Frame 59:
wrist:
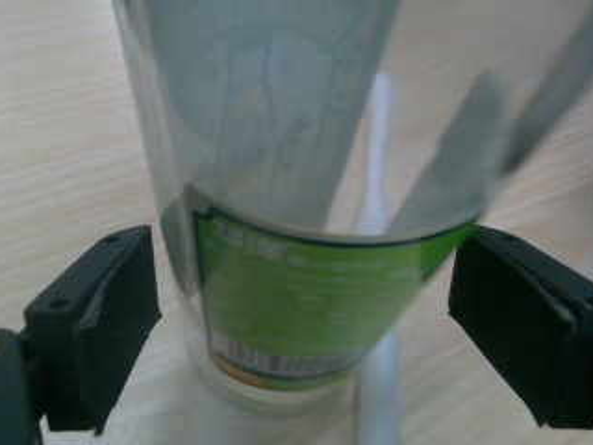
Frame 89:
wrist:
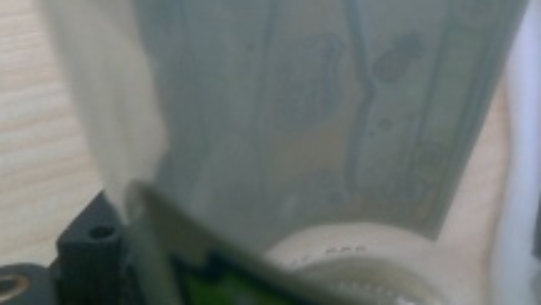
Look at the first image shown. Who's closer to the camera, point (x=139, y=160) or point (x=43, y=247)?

point (x=43, y=247)

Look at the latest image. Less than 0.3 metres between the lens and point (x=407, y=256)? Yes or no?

yes

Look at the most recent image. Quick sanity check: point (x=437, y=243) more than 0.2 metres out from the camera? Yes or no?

no

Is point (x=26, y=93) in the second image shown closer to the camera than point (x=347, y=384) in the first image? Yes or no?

no

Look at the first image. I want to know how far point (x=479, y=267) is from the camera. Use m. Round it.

0.09 metres

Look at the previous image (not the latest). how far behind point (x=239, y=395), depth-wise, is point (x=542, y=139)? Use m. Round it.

0.11 metres

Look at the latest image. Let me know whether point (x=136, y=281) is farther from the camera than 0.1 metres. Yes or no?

no

